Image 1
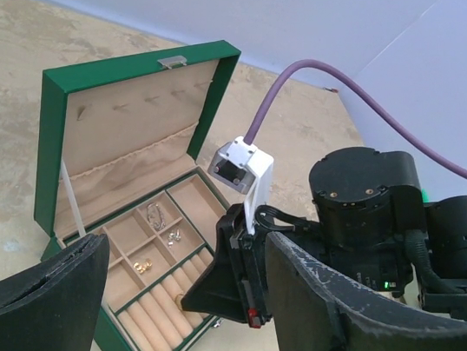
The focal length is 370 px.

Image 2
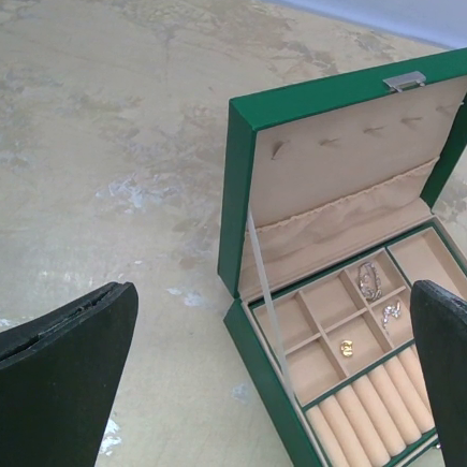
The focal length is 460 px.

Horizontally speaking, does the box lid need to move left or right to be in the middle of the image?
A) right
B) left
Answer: B
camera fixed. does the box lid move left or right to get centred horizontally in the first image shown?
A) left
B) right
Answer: B
